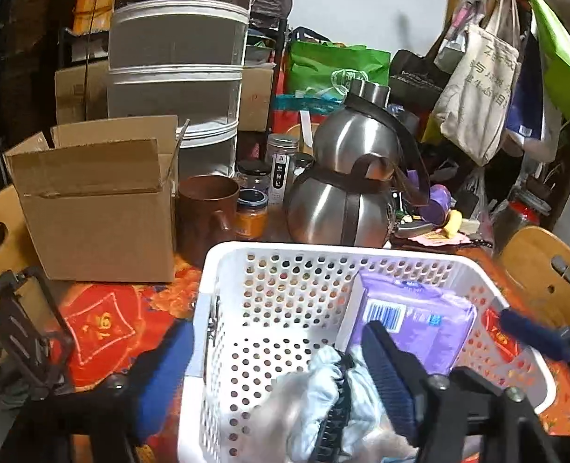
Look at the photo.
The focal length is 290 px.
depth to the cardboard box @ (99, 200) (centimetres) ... 24.7
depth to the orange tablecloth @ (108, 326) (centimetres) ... 27.0
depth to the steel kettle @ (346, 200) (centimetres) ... 33.7
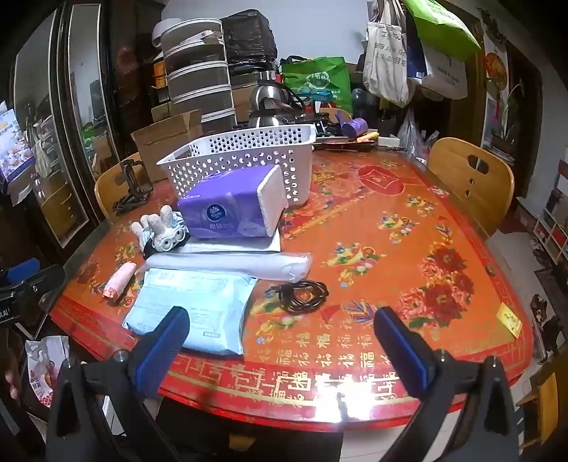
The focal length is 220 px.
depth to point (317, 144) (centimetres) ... 65.6
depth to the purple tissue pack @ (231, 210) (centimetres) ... 24.5
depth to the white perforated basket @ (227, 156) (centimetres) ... 32.4
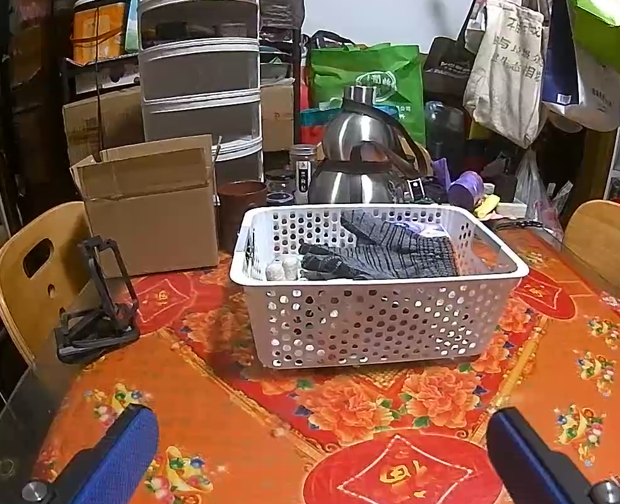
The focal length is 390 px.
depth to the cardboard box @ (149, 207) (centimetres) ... 55.4
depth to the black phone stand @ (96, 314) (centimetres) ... 43.9
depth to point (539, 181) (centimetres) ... 97.5
